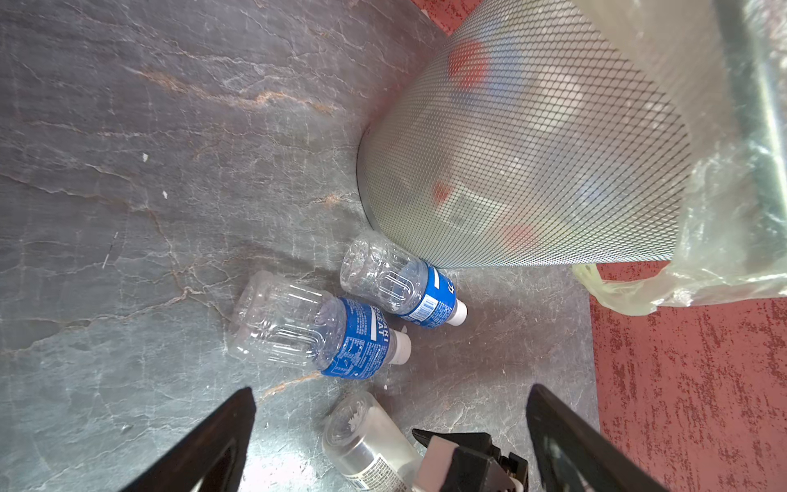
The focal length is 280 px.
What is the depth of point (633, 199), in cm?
14.7
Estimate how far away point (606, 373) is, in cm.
69.1
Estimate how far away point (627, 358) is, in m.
0.665
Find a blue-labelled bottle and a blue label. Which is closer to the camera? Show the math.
Blue-labelled bottle: pixel (386, 275), depth ≈ 26.2 cm
Blue label: pixel (356, 363), depth ≈ 23.2 cm
Compare the depths: 23.2 < 26.2
Answer: blue label
